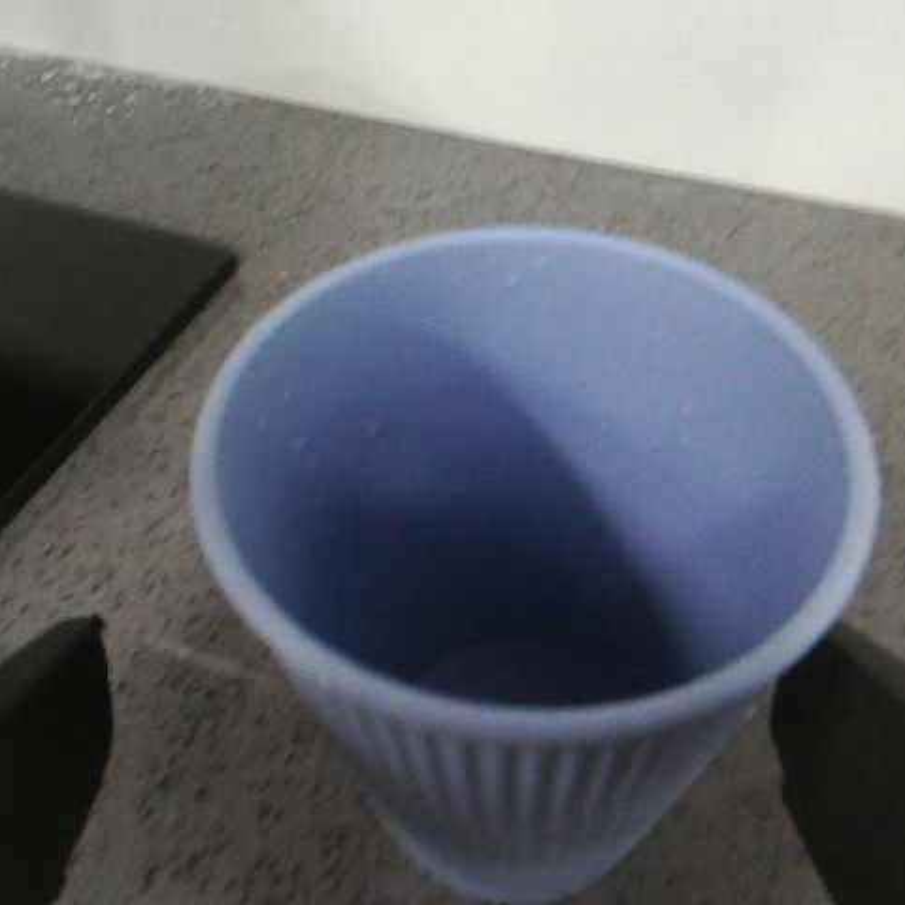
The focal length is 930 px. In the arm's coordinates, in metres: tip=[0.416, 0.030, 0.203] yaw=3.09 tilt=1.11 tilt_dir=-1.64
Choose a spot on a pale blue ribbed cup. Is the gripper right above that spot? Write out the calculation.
Pale blue ribbed cup: at (536, 489)
Going straight down, the gripper lands at: (460, 844)
Error right in the image: about 0.015 m
Error up in the image: about 0.056 m
Image right, in the arm's axes = (cos(yaw), sin(yaw)) = (cos(3.09), sin(3.09)) = (-0.999, 0.052)
Image up, in the arm's axes = (-sin(yaw), cos(yaw)) = (-0.052, -0.999)
Move = error right * image right + error up * image up = 0.015 * (-0.999, 0.052) + 0.056 * (-0.052, -0.999) = (-0.018, -0.055) m
Target = tip + move = (0.416, 0.030) + (-0.018, -0.055) = (0.398, -0.025) m
Distance to move = sqrt((-0.018)^2 + (-0.055)^2) = 0.058 m
Lined up (within 0.02 m)? 0.058 >= 0.02, so no
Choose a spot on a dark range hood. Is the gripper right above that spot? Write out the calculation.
Dark range hood: at (4, 312)
Going straight down, the gripper lands at: (460, 844)
Error right in the image: about -0.138 m
Error up in the image: about 0.171 m
Image right, in the arm's axes = (cos(yaw), sin(yaw)) = (cos(3.09), sin(3.09)) = (-0.999, 0.052)
Image up, in the arm's axes = (-sin(yaw), cos(yaw)) = (-0.052, -0.999)
Move = error right * image right + error up * image up = -0.138 * (-0.999, 0.052) + 0.171 * (-0.052, -0.999) = (0.129, -0.178) m
Target = tip + move = (0.416, 0.030) + (0.129, -0.178) = (0.545, -0.148) m
Distance to move = sqrt(0.129^2 + (-0.178)^2) = 0.220 m
Lined up (within 0.02 m)? 0.220 >= 0.02, so no
